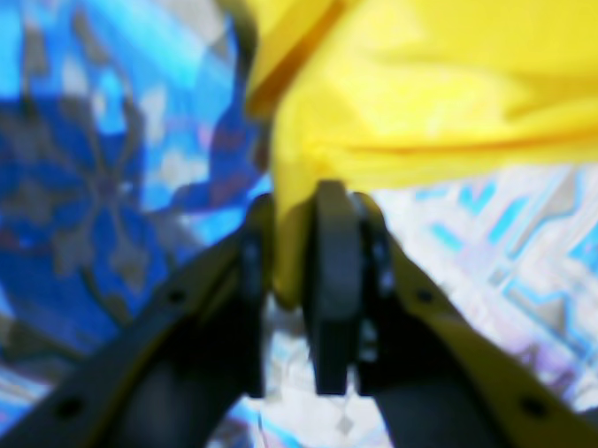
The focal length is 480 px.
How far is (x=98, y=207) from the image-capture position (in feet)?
0.48

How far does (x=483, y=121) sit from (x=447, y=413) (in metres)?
0.11

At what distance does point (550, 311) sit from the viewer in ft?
0.66

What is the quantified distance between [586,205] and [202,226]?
0.15m

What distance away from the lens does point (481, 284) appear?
7.39 inches

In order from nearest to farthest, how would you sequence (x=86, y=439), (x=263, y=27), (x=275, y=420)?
(x=86, y=439)
(x=263, y=27)
(x=275, y=420)

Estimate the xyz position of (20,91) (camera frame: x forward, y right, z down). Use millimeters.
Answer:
(132, -74, -35)

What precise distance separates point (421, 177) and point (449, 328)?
3.39 inches

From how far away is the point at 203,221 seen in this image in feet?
0.51

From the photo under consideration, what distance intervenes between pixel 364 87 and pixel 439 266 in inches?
2.98

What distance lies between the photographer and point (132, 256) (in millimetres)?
153

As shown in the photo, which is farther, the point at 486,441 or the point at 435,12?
the point at 435,12

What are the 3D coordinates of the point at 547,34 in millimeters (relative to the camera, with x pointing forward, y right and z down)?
(151, 77, -59)

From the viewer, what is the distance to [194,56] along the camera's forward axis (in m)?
0.14

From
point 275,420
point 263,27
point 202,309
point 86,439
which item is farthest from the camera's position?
point 275,420

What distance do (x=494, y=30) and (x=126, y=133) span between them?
11.4 centimetres

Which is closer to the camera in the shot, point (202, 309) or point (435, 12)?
point (202, 309)

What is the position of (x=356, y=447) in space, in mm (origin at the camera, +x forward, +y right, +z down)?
(198, 25, 95)

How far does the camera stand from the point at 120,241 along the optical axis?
0.15m

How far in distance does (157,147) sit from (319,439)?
131mm

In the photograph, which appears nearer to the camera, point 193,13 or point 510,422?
point 510,422

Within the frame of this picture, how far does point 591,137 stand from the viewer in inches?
6.53

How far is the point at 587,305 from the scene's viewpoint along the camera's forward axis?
20.4cm
